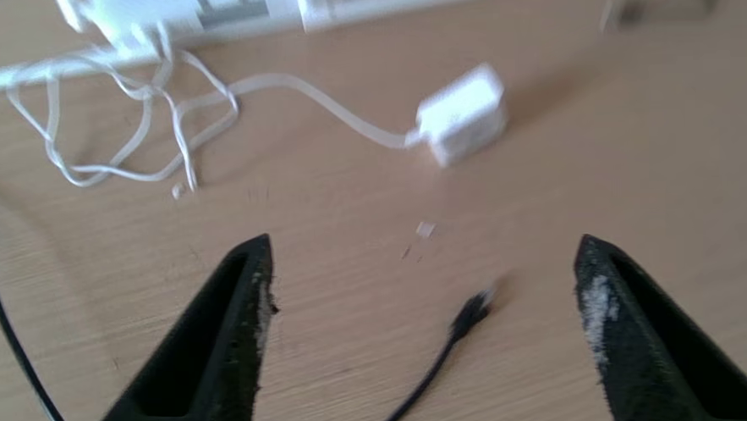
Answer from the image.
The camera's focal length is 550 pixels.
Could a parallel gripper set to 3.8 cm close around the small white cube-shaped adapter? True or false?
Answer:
false
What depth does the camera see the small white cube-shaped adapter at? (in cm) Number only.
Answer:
38.4
